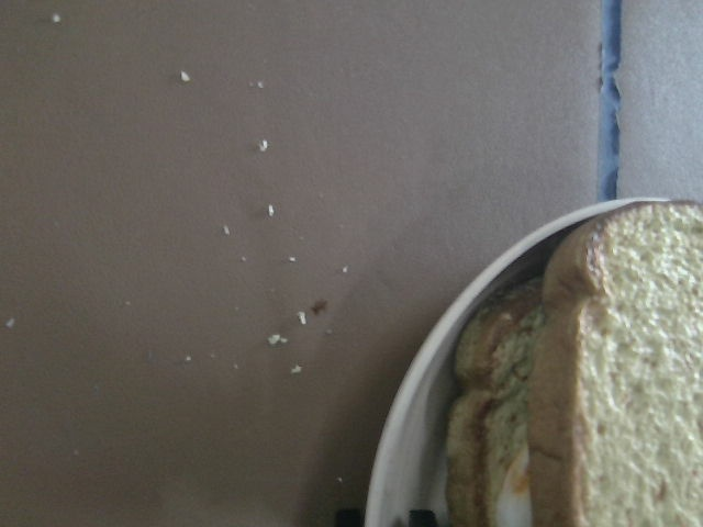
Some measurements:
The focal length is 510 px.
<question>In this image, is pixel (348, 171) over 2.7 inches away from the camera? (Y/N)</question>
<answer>Y.</answer>
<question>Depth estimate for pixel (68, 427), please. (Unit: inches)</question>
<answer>5.3</answer>
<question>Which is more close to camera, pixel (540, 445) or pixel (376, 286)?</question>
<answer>pixel (540, 445)</answer>
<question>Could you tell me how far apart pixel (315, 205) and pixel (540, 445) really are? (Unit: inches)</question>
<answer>3.5</answer>
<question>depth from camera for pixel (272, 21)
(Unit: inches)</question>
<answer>6.0</answer>
